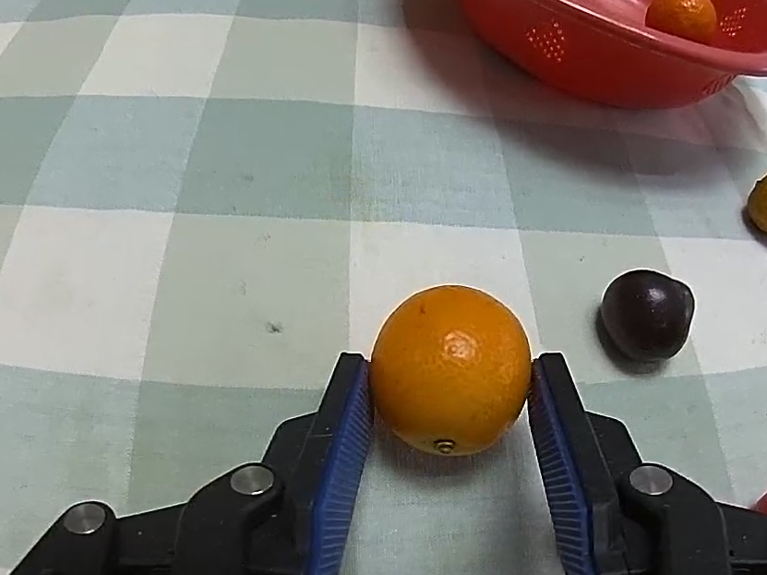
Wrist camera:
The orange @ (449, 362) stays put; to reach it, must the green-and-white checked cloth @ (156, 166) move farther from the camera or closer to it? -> closer
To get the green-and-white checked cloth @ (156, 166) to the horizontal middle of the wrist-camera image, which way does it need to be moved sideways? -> right
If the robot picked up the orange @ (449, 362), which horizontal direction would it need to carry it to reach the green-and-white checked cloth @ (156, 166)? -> left
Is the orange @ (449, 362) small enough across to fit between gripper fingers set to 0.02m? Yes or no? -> no
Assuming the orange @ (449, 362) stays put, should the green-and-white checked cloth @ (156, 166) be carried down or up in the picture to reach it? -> down
